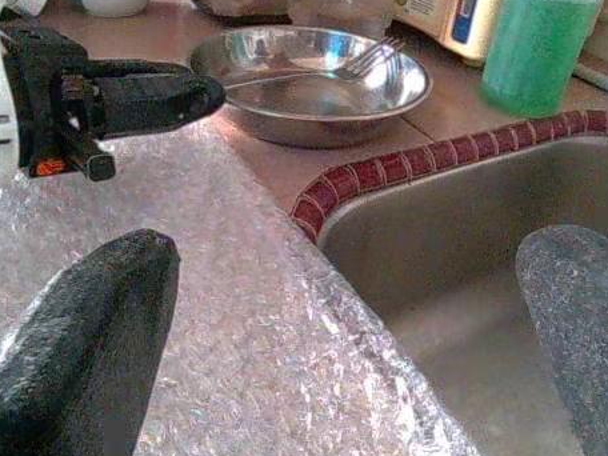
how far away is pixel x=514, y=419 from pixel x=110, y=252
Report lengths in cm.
34.1 centimetres
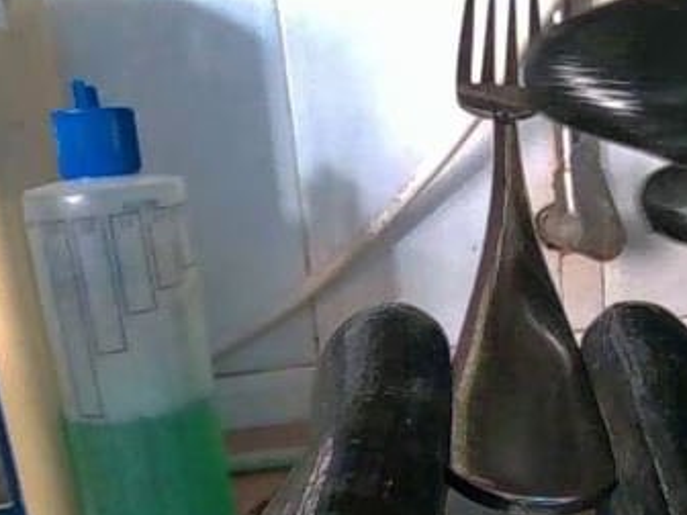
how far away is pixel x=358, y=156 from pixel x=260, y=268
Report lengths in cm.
8.9 centimetres
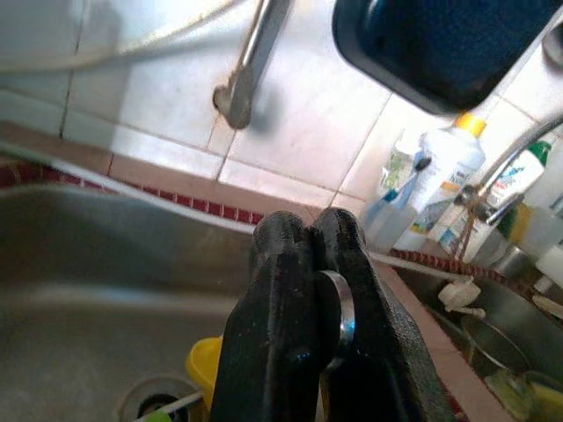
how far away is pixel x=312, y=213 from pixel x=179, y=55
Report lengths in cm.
27.5 centimetres
